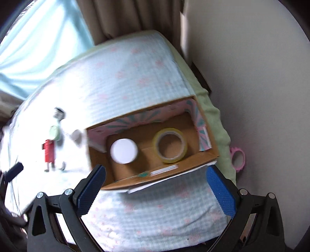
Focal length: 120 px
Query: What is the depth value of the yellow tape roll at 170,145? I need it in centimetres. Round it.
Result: 36 cm.
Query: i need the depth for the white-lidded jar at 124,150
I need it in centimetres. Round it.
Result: 31 cm.
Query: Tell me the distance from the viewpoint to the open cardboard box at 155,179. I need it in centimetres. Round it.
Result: 25 cm.
